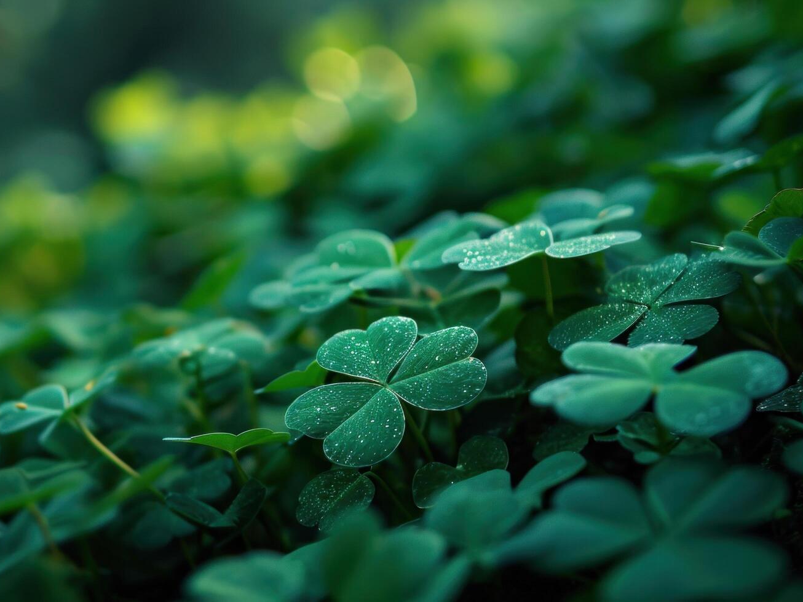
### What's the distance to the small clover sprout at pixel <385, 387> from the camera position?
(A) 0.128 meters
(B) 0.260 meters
A

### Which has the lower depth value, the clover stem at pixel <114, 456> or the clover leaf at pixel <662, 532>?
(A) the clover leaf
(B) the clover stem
A

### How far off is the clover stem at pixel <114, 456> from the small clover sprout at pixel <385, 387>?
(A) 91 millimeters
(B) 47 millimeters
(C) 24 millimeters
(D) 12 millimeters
B

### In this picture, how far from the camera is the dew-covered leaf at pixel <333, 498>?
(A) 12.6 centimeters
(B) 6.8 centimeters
A

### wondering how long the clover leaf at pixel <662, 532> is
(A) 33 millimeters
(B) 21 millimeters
A

